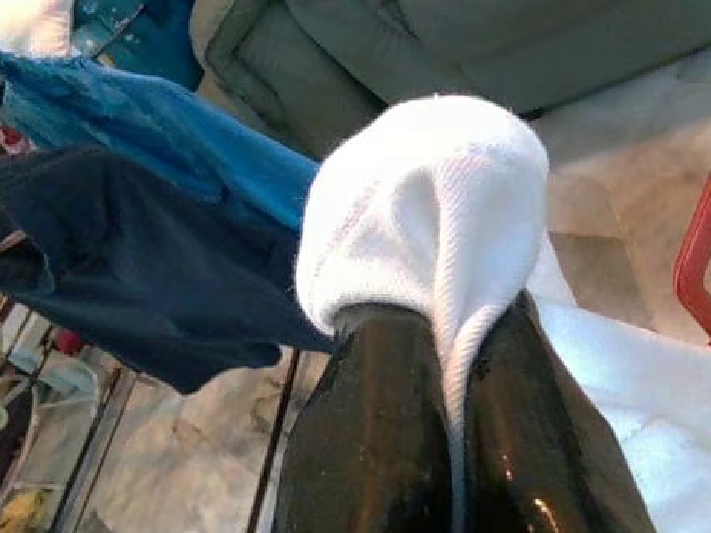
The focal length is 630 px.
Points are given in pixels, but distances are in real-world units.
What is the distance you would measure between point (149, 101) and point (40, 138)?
156mm

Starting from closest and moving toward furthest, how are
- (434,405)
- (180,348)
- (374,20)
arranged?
(434,405) → (180,348) → (374,20)

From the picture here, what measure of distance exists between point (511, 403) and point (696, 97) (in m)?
1.065

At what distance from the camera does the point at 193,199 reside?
2.092ft

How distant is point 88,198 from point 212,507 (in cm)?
81.7

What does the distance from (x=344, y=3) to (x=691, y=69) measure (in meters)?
0.578

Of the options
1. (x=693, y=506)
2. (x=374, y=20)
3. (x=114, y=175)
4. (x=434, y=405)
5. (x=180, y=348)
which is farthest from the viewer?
(x=374, y=20)

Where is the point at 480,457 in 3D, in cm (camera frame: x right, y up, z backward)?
(1.3, -1.9, -6.3)

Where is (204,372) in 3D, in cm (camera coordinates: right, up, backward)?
(-19.0, -13.4, -80.0)

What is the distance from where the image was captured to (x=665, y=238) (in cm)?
87.5

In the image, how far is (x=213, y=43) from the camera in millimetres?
1130

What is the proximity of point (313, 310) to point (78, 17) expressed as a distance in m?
1.270

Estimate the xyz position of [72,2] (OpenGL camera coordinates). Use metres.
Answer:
(-0.520, 0.488, -1.158)

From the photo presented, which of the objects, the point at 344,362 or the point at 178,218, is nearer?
the point at 344,362

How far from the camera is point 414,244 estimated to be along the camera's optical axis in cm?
7.8

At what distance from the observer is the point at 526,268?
0.079 meters

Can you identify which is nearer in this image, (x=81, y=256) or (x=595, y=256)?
(x=81, y=256)

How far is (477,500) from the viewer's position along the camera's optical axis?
0.064 meters

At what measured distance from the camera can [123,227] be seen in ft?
2.020

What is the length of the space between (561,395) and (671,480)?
0.197ft

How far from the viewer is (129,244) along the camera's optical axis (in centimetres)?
62.7

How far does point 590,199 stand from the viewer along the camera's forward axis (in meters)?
0.986

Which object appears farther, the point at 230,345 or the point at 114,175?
the point at 230,345
